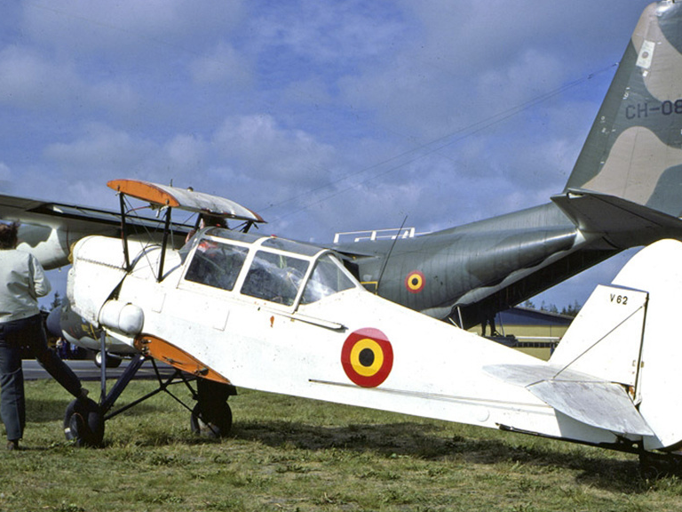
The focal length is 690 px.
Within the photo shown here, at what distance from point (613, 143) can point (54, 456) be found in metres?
10.9

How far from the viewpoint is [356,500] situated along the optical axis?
494cm

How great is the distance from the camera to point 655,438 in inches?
200

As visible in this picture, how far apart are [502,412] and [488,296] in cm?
979

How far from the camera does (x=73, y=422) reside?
7148 millimetres

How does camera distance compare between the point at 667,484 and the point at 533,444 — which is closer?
the point at 667,484

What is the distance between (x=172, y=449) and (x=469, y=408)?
325 centimetres

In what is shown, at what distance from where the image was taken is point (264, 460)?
6.68 meters

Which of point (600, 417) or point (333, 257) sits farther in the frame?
point (333, 257)

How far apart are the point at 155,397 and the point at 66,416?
5208 millimetres

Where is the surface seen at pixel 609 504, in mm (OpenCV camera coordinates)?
(1894, 1751, 4751)

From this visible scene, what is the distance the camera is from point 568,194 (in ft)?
32.3

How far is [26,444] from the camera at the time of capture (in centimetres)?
726

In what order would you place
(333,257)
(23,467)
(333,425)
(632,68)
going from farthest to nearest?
(632,68) > (333,425) > (333,257) > (23,467)

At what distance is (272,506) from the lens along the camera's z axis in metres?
4.77

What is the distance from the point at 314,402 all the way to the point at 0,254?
21.4 feet

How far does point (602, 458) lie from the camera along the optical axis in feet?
22.0

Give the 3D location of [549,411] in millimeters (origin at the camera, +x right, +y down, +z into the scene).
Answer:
(1648, 1227, 5370)

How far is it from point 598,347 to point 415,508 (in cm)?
212

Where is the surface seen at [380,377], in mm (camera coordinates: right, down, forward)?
(356, 1087, 6146)

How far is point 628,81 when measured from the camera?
1299 centimetres

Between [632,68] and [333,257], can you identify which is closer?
[333,257]

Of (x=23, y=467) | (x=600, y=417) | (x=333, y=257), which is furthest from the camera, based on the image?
(x=333, y=257)
